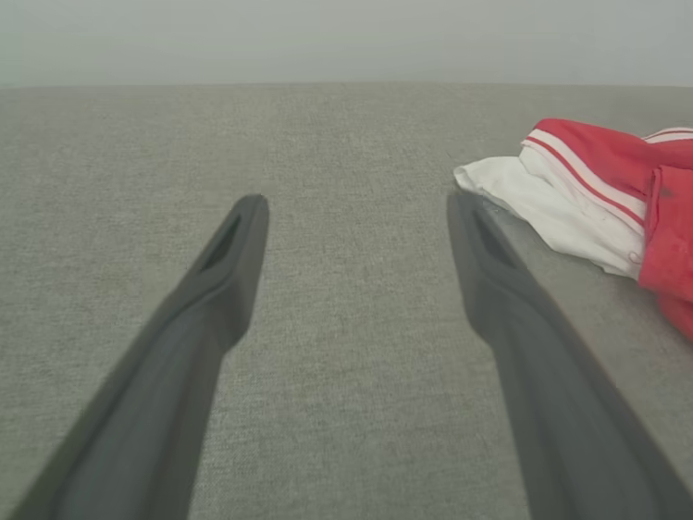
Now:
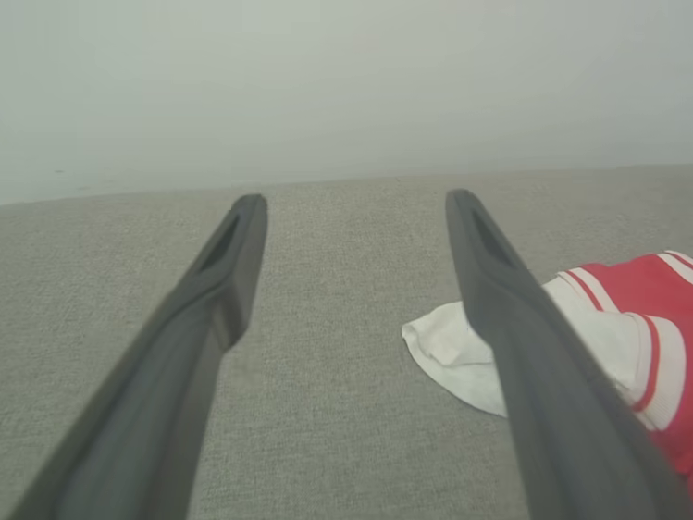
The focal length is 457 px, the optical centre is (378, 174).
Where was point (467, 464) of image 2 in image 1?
[377, 349]
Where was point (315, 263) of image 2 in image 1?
[245, 159]
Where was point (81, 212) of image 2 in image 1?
out of view
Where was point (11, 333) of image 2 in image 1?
out of view
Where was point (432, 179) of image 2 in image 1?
[379, 85]
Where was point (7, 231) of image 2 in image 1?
out of view
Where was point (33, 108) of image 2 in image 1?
out of view
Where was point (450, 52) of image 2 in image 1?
out of view
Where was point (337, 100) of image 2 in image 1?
out of view
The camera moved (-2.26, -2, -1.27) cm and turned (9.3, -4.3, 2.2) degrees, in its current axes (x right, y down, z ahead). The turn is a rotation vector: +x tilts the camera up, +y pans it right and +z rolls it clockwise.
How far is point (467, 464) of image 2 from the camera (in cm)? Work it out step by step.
In image 1: (377, 349)
Lens distortion: small
Corrected for the turn = (377, 349) rotated by (-9.3, 4.3, -2.2) degrees = (422, 441)
Disparity in x = 422 - 467 = -45 px
Pixels from centre = 422 - 378 = 44 px
Depth = (focal length · move right - pixels from centre · move ahead) / disparity = (457 · (-2.26) - 44 · (-1.27)) / (-45) = (-1032.82 - (-55.88)) / (-45) = -976.94 / (-45) = 21.7 cm
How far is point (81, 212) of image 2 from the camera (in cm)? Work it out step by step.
In image 1: out of view, so can't triangulate
Depth by eye ≈ 41.4 cm
